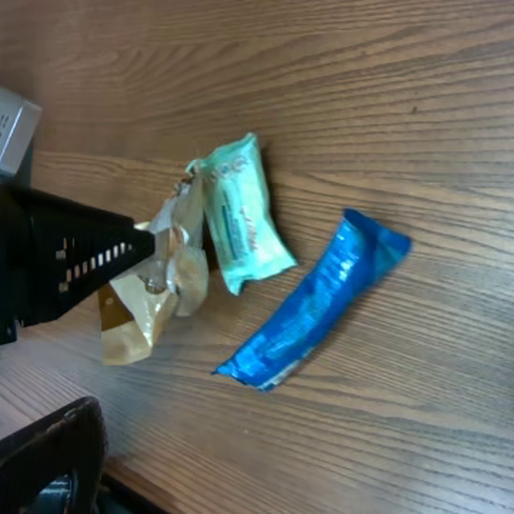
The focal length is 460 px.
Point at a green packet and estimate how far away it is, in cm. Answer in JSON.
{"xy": [254, 257], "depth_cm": 40.1}
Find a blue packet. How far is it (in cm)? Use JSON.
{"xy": [369, 249], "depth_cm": 34.5}
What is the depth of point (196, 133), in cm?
47.4
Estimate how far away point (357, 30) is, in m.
0.38
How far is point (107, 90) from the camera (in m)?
0.55
